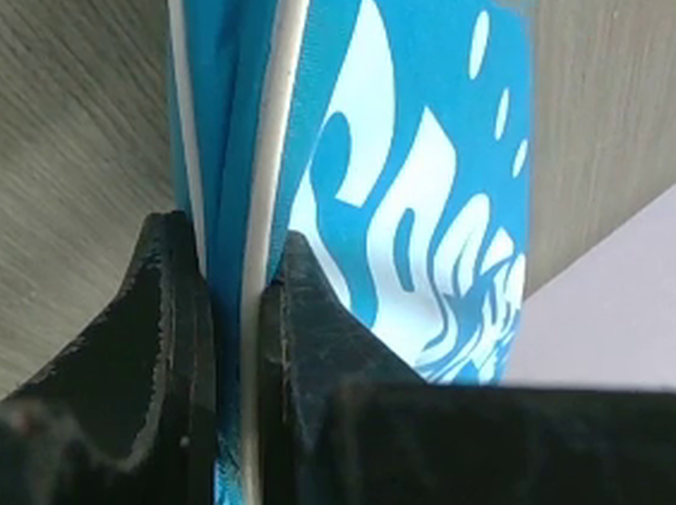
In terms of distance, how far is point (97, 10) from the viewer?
266 millimetres

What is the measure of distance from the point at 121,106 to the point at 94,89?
1.7 cm

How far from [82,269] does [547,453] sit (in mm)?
355

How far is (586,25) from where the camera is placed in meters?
0.49

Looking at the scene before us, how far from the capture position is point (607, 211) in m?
0.83

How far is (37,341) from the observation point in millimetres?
394

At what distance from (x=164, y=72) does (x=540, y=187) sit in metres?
0.40

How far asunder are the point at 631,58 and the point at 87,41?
39.8 centimetres

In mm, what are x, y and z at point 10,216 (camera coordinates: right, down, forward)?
(-113, -12, 317)

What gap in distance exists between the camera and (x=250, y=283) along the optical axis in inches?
4.42

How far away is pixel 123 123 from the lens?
31.6cm

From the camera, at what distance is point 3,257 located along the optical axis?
333 mm

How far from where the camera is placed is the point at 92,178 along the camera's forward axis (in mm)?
328

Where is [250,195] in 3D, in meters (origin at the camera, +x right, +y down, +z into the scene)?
(-0.011, -0.007, 0.112)

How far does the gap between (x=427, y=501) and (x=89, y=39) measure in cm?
26.1

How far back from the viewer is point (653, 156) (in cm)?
78.8

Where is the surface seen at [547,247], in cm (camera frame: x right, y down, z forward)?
(17.0, -0.6, 79.2)
